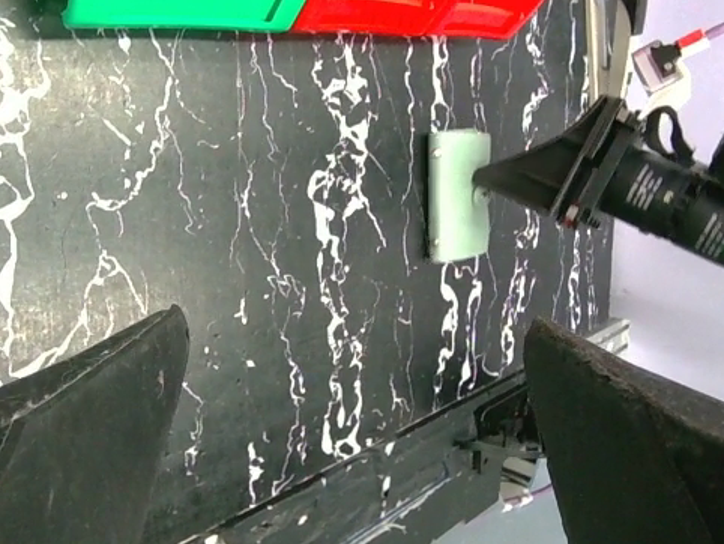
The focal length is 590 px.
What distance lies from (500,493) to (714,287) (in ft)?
1.297

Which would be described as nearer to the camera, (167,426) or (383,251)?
(167,426)

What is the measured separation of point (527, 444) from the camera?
603 millimetres

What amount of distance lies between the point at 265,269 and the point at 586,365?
28.4cm

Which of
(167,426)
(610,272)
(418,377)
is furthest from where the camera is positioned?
(610,272)

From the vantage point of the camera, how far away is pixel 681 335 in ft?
2.631

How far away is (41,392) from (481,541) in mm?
617

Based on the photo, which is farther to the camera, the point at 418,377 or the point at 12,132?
the point at 418,377

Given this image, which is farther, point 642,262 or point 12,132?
point 642,262

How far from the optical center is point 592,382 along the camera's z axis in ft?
0.331

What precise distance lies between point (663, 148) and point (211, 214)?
331 millimetres

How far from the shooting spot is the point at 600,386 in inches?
3.86

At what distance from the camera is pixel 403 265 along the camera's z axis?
0.468 metres

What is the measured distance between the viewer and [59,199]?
275 millimetres

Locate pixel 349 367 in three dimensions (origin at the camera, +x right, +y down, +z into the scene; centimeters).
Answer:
(-0.9, 7.0, 43.7)

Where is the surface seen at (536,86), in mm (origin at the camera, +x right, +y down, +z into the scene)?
(178, -188, 589)

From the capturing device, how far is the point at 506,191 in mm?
475

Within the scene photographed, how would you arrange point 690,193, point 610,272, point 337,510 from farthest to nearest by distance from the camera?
point 610,272
point 337,510
point 690,193

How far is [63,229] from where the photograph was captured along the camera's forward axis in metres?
0.278

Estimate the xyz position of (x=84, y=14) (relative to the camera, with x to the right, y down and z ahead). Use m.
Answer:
(-0.117, -0.109, 0.242)

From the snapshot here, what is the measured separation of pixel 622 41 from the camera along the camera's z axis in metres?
0.642

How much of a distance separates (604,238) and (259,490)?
56.7cm

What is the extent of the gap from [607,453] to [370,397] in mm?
371
